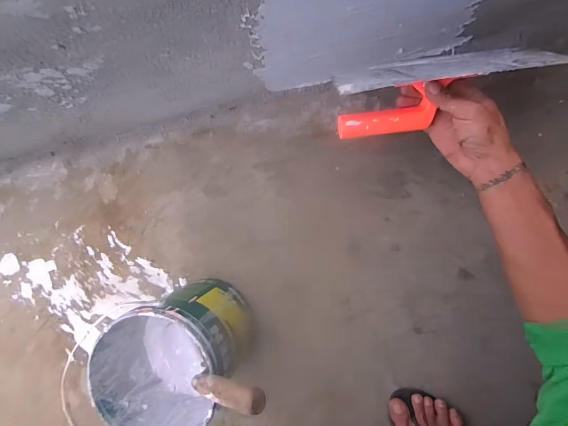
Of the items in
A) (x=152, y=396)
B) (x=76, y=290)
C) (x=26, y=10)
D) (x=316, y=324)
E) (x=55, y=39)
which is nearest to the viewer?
(x=26, y=10)

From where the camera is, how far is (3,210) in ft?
2.14

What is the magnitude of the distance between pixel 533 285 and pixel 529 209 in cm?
7.9

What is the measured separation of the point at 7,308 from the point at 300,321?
603mm

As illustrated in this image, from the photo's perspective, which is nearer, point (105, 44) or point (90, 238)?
point (105, 44)

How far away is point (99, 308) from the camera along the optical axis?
63.3 cm

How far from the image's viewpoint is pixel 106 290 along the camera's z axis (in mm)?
632

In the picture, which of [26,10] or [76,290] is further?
[76,290]

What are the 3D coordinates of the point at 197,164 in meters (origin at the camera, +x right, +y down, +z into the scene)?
(-0.159, -0.088, 0.593)

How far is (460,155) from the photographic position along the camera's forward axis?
397 mm

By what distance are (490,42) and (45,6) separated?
0.59m

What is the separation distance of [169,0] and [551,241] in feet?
1.46

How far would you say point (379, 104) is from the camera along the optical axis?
1.794ft

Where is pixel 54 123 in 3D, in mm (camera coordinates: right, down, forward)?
(-380, -148, 530)

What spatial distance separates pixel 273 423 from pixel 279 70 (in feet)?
2.03

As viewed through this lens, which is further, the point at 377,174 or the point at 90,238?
the point at 90,238

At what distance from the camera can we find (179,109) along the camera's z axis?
1.818ft

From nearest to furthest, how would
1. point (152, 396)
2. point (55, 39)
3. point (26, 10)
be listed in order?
point (26, 10) → point (55, 39) → point (152, 396)

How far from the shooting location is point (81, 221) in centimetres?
63.1

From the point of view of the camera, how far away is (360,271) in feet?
1.86

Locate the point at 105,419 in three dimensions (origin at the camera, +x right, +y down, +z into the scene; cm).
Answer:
(-22.5, 26.0, 40.7)

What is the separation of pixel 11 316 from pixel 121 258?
0.883 ft

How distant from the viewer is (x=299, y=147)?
56.8cm
